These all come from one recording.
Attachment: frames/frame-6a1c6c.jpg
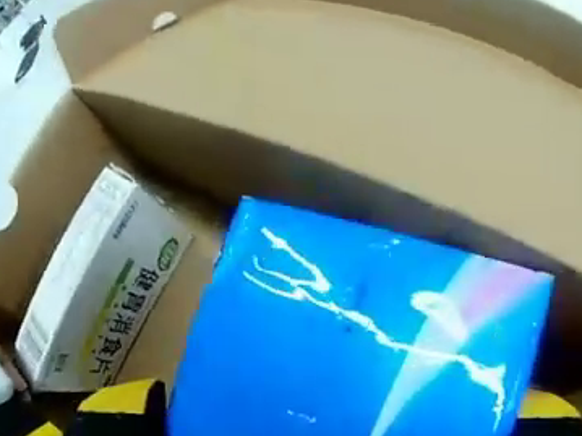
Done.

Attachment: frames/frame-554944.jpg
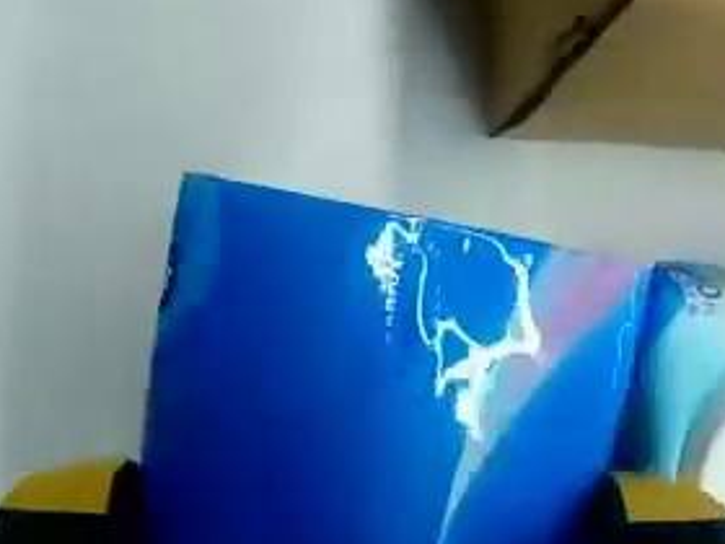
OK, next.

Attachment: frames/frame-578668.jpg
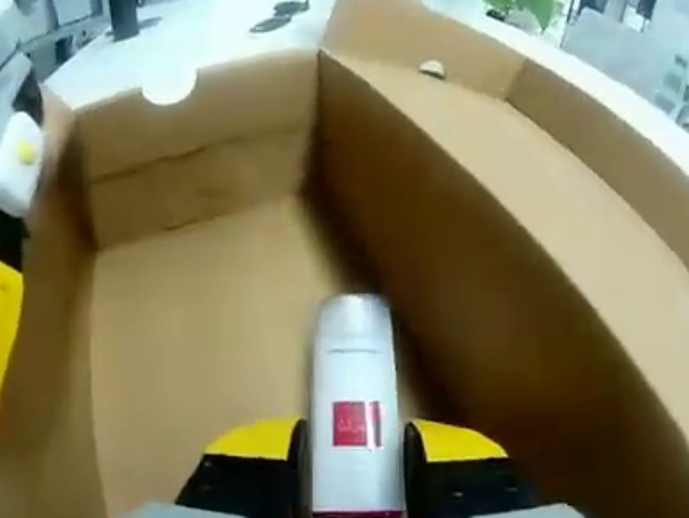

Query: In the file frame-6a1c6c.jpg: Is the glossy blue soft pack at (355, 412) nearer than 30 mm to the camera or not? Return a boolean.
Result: false
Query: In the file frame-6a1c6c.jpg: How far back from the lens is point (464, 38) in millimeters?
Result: approximately 164 mm
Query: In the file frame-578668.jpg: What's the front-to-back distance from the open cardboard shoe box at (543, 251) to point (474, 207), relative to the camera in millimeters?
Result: approximately 20 mm
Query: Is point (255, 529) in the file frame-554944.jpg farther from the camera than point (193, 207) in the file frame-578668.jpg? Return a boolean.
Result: false
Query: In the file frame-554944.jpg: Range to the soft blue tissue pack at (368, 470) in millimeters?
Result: approximately 82 mm
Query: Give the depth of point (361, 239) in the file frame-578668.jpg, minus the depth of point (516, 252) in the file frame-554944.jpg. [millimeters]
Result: 98 mm
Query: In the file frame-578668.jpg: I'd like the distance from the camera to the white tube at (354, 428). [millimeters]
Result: approximately 114 mm
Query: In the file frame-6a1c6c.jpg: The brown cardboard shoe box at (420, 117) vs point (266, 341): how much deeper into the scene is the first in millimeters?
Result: approximately 29 mm
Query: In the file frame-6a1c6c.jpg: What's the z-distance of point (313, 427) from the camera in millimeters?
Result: approximately 69 mm
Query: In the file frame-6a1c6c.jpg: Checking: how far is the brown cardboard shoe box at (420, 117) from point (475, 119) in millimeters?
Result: approximately 24 mm
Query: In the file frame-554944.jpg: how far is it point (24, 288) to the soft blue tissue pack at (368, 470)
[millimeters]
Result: approximately 138 mm
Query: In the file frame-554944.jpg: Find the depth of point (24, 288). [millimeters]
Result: approximately 158 mm
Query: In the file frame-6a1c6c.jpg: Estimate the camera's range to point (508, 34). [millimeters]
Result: approximately 148 mm
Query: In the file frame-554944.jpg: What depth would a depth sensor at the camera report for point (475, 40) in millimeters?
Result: approximately 163 mm
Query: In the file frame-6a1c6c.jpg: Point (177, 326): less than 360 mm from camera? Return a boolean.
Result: true
